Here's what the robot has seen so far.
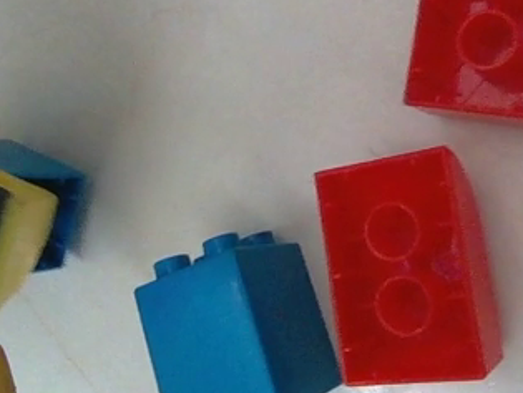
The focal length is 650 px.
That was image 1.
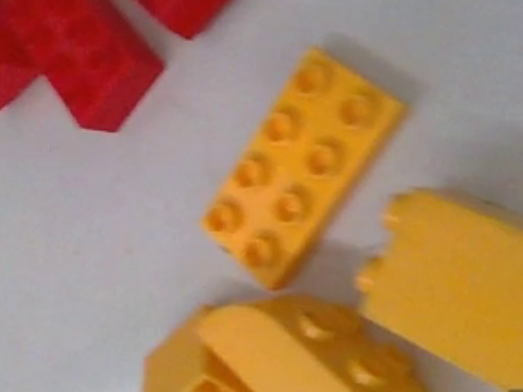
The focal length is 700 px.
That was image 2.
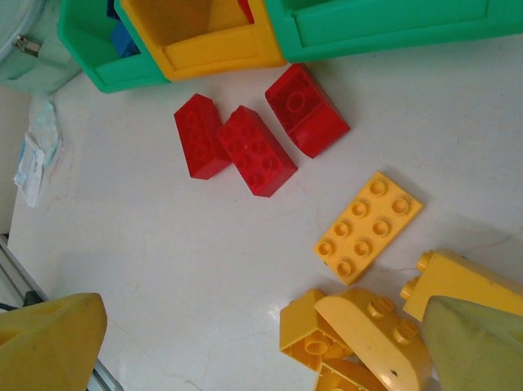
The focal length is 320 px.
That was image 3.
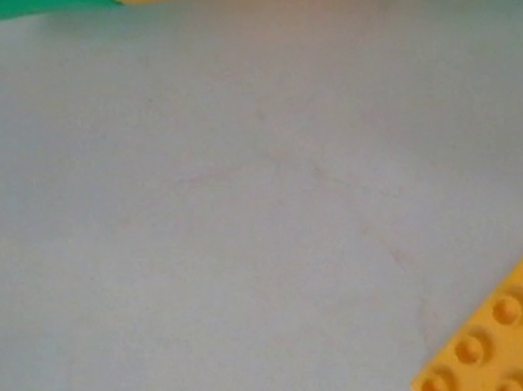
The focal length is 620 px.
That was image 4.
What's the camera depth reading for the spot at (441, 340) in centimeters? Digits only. 18.4
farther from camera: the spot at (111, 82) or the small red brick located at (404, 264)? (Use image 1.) spot at (111, 82)
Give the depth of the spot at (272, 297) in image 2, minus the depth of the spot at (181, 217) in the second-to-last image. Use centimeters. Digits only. -8.7
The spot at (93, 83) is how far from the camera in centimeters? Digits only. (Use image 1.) 22.0
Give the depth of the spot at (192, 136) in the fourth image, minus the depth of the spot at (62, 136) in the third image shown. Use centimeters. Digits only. -20.3
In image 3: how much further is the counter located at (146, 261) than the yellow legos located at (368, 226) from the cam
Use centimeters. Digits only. 14.0
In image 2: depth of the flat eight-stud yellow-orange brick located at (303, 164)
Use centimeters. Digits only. 19.4
